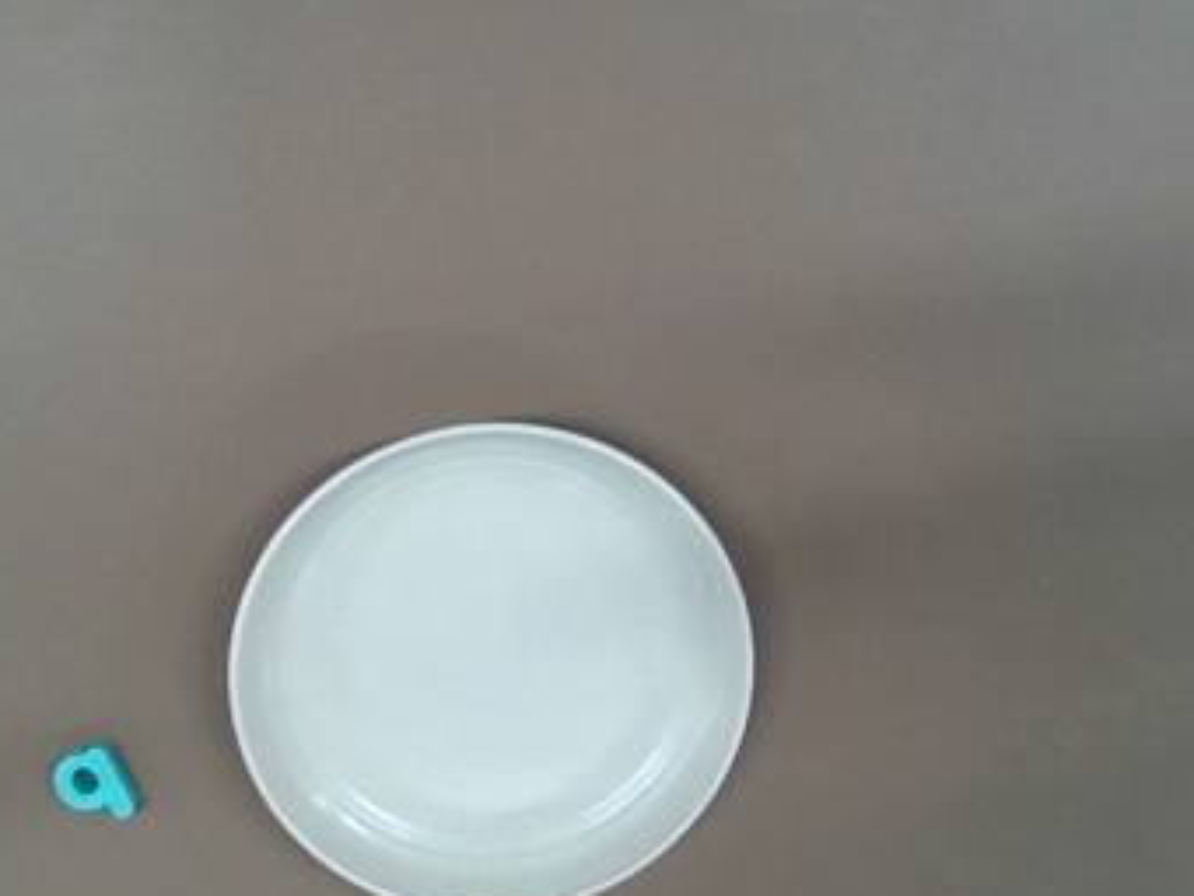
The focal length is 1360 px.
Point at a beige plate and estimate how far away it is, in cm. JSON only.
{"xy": [491, 670], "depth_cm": 53.5}
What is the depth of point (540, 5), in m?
0.481
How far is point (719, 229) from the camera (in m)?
0.503
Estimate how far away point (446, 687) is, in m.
0.536
